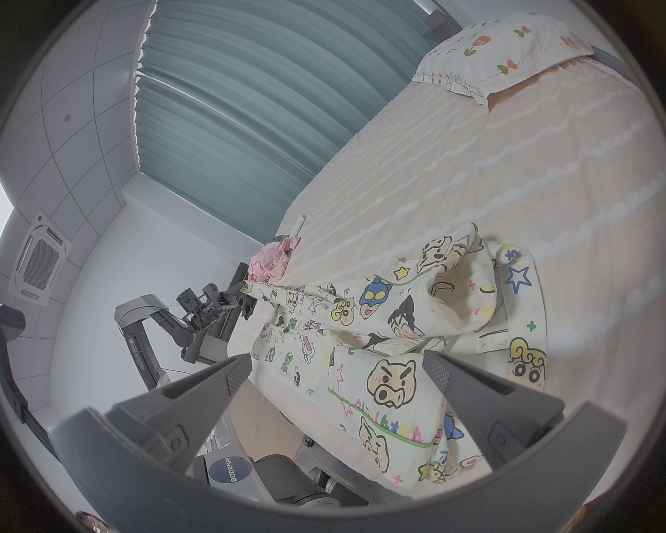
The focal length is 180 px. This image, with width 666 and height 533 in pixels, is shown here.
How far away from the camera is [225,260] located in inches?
98.25

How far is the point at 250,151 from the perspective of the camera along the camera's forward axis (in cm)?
153.1

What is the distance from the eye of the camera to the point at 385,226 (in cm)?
31.5

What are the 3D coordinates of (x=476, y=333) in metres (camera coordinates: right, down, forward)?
(0.128, 0.059, 0.128)

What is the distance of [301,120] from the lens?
1241 millimetres

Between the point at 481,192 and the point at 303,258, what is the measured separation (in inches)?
20.25

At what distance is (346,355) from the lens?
0.619ft

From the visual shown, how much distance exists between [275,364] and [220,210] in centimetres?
268.9

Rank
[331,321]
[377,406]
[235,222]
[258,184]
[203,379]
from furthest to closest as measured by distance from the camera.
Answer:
[235,222] > [258,184] > [331,321] > [377,406] > [203,379]

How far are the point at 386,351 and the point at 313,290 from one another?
9.03 inches

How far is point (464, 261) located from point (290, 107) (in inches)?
67.52

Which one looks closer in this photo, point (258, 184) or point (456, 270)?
point (456, 270)

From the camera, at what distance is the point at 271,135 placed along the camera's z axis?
138.0cm

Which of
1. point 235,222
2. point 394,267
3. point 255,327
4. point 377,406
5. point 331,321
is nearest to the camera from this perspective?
point 377,406

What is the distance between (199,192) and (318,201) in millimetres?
2277

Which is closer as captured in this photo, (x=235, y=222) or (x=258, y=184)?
(x=258, y=184)

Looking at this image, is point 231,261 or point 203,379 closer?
point 203,379

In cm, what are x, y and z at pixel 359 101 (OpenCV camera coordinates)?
(19.9, -124.2, 104.5)

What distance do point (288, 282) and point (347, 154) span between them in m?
0.77

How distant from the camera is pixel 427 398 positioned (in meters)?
0.09

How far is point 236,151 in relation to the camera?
1.54 metres

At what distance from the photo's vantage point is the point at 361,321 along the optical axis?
0.700ft

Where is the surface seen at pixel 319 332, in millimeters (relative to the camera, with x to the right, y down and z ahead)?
(-21, 103, 276)
